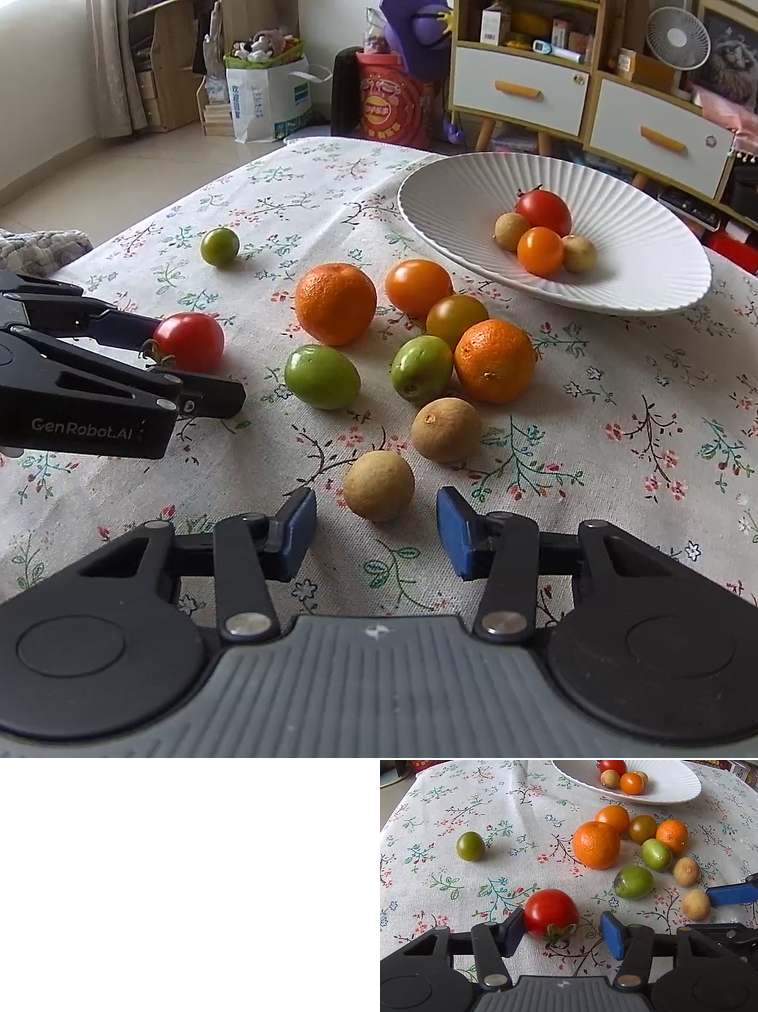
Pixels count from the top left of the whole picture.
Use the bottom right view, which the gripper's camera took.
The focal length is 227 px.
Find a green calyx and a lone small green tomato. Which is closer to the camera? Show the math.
Green calyx: at (560, 931), depth ≈ 13.6 cm
Lone small green tomato: at (470, 846), depth ≈ 19.1 cm
Compare the depths: 13.6 < 19.1
Closer: green calyx
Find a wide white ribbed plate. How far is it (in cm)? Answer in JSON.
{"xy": [661, 761], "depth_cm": 32.3}
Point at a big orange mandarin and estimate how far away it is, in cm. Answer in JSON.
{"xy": [596, 844], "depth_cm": 18.3}
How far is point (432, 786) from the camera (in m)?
0.30
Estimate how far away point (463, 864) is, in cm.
19.8
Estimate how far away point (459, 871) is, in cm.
19.2
